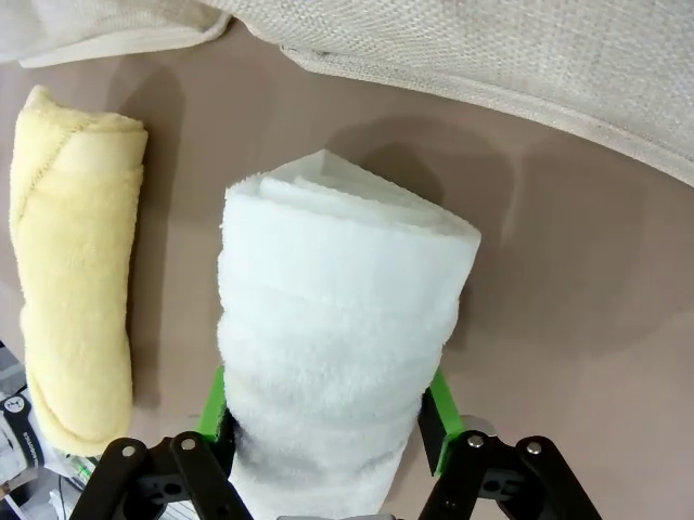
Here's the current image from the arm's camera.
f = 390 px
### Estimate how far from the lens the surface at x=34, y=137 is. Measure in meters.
0.139

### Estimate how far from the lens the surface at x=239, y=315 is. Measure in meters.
0.106

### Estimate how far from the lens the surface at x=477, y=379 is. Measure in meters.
0.167

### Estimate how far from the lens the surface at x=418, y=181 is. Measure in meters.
0.156

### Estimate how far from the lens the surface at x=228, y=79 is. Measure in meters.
0.175

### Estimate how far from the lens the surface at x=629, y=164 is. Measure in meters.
0.123

